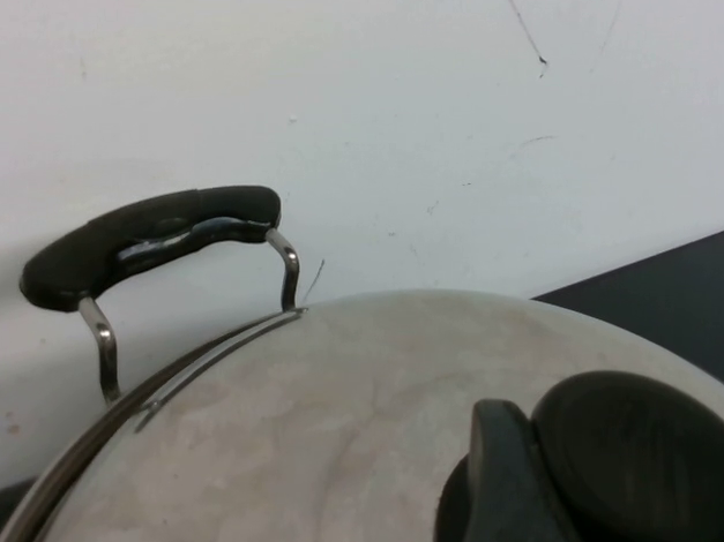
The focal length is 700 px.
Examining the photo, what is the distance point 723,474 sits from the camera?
0.335 feet

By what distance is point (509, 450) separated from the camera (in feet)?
0.30

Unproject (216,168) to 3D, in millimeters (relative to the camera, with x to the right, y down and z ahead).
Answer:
(-60, -42, 288)

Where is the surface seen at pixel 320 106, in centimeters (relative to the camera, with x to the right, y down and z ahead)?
(-1.7, -6.9, 29.6)

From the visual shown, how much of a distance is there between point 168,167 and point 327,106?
0.07 m

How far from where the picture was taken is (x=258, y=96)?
11.01 inches

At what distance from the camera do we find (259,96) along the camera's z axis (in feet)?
0.92

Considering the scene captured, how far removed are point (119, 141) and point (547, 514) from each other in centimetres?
22.8

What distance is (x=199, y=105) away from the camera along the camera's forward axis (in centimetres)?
27.0

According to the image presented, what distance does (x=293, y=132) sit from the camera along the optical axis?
0.30 metres

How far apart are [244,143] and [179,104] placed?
32 millimetres

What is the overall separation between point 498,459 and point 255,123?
0.22 m

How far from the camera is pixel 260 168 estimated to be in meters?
0.30

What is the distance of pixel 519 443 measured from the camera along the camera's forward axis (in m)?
0.10

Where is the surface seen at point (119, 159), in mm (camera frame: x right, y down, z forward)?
(-92, -42, 267)

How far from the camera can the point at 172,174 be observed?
280mm
